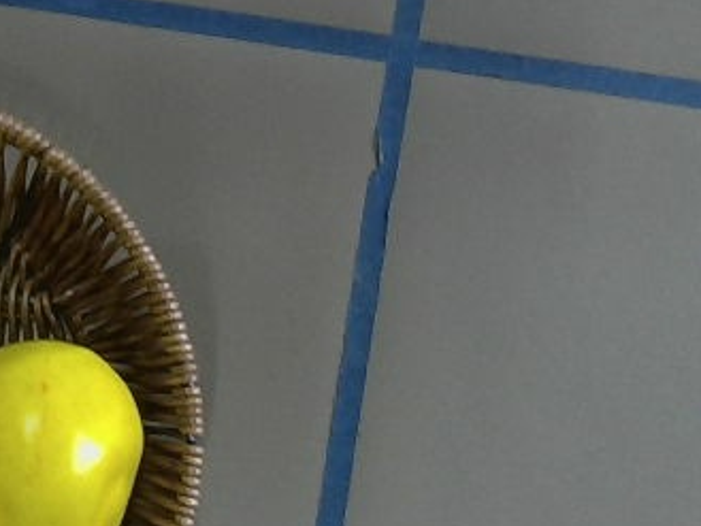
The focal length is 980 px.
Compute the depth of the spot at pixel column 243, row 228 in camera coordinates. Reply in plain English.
Seen from the camera, the spot at pixel column 243, row 228 lies at a depth of 36.0 centimeters.
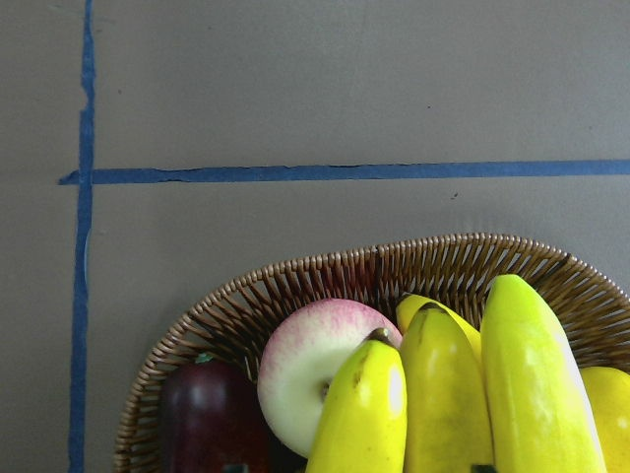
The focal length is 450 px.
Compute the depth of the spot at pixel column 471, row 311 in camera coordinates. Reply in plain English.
Seen from the camera, the spot at pixel column 471, row 311 lies at a depth of 28.6 centimeters.
